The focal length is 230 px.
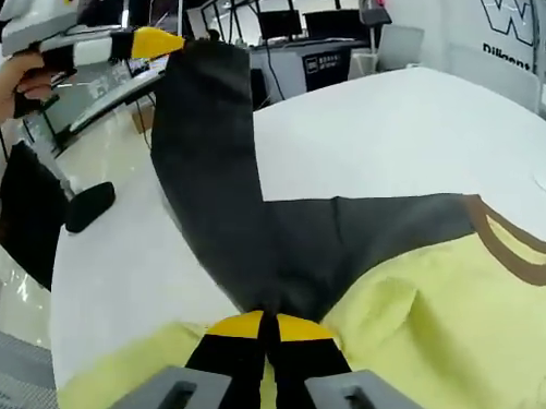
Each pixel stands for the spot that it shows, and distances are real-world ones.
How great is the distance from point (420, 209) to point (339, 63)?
6.968ft

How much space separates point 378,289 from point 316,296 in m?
0.038

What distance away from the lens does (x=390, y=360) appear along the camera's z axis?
9.7 centimetres

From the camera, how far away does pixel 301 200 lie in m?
0.183

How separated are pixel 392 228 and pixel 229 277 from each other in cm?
12.0

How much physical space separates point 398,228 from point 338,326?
8.4cm

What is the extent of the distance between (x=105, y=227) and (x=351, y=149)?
0.951 feet

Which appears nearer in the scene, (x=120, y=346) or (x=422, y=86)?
(x=120, y=346)

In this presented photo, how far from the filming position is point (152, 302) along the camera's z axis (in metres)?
0.140

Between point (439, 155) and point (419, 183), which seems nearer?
point (419, 183)

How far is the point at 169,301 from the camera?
0.140 m

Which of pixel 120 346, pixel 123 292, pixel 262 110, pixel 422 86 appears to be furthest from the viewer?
pixel 422 86

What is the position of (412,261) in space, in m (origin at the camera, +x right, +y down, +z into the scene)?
(0.094, 0.037, 0.131)

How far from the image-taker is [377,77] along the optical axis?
0.476 metres

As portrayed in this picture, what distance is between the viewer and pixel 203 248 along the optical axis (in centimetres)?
16.7

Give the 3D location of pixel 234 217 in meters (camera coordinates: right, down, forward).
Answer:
(-0.029, 0.010, 0.173)

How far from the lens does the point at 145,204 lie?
22.1 cm

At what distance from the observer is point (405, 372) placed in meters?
0.089

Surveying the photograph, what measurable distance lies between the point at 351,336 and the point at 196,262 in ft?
0.392

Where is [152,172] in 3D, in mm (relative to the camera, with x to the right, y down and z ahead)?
(-156, -42, 267)

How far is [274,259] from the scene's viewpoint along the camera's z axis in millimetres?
144

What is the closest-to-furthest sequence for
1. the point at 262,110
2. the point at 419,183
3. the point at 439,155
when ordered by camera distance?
the point at 419,183, the point at 439,155, the point at 262,110

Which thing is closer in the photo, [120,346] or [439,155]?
[120,346]
